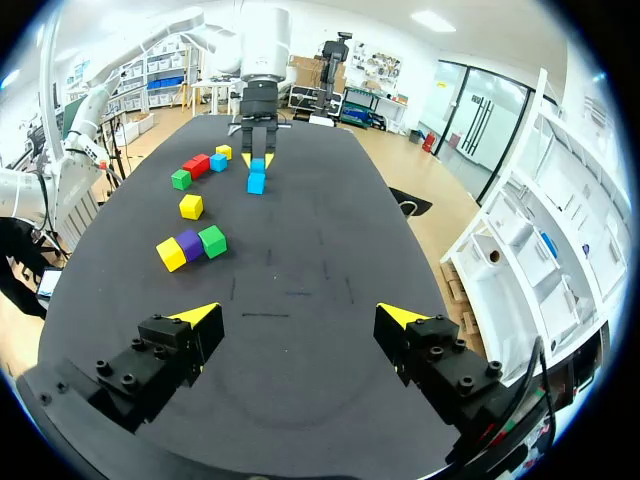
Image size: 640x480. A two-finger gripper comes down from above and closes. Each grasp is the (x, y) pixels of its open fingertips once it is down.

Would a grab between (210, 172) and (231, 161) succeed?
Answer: Yes

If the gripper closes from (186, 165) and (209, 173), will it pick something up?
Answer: Yes

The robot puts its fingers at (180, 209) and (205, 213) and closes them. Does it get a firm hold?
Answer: Yes

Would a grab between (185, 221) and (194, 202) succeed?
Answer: Yes

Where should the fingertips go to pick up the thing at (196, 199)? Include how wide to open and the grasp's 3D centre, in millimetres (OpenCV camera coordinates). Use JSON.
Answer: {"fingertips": [[170, 218], [213, 202]], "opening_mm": 85, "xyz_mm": [-199, -39, 331]}

